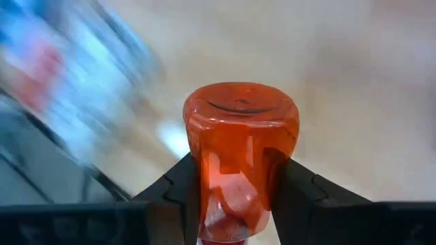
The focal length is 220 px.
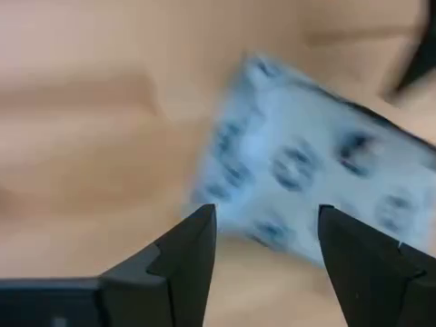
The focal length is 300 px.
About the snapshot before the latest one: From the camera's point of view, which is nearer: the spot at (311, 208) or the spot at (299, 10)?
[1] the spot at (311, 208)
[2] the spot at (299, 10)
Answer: [1] the spot at (311, 208)
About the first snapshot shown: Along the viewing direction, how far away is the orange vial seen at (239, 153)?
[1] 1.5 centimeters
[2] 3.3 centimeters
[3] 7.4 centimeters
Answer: [3] 7.4 centimeters
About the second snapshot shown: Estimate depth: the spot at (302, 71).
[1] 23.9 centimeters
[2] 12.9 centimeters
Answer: [1] 23.9 centimeters
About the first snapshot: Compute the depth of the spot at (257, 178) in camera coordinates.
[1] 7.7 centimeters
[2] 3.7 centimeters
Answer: [1] 7.7 centimeters
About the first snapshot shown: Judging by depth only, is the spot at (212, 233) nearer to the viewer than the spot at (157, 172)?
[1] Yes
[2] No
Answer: [1] Yes
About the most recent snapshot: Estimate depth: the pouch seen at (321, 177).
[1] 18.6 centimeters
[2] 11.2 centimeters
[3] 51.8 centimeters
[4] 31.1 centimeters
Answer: [1] 18.6 centimeters
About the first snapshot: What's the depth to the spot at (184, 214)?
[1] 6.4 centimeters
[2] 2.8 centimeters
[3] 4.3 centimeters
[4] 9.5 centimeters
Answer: [1] 6.4 centimeters
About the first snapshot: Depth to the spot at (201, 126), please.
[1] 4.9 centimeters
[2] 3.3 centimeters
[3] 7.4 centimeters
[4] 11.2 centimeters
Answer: [3] 7.4 centimeters
